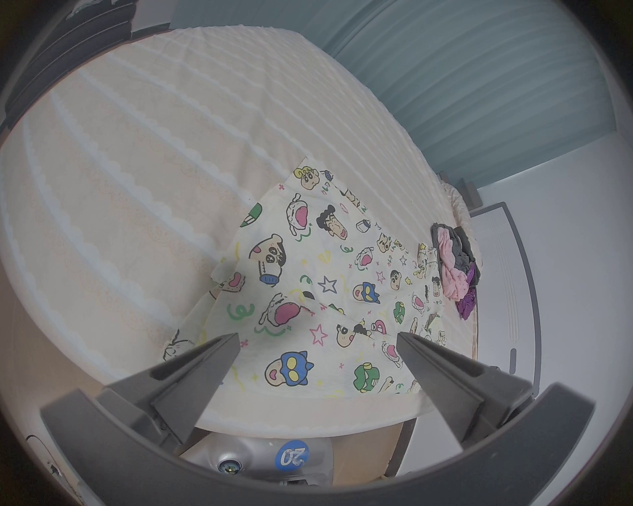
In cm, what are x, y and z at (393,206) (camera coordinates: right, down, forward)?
(20.1, -12.0, 42.2)

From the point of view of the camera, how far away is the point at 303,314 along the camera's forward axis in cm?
18.5

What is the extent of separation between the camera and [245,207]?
191mm

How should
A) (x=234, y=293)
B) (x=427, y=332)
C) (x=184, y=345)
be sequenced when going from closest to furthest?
(x=184, y=345), (x=234, y=293), (x=427, y=332)

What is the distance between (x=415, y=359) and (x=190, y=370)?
99 millimetres

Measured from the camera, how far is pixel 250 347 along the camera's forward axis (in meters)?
0.144

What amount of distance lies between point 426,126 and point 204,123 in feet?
4.978

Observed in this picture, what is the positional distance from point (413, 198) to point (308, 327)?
1.909 ft

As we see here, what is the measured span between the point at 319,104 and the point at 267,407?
1.965 ft

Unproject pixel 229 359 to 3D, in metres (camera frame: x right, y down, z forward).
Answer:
(-0.048, 0.059, 0.080)

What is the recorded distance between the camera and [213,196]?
17.1 centimetres

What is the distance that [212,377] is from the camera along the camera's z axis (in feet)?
0.202

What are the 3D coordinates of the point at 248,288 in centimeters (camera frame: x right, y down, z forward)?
(-6.5, 3.3, 15.6)

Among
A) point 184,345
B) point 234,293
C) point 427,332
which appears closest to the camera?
point 184,345

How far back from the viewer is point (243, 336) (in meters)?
0.140

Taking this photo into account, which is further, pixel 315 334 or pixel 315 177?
pixel 315 177

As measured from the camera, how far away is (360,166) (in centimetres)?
37.9

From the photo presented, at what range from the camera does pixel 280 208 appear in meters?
0.213

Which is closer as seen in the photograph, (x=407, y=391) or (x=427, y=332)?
(x=407, y=391)

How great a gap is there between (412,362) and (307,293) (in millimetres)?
144

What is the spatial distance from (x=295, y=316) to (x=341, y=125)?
46.6cm

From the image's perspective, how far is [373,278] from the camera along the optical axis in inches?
11.63

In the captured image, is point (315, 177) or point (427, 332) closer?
point (315, 177)
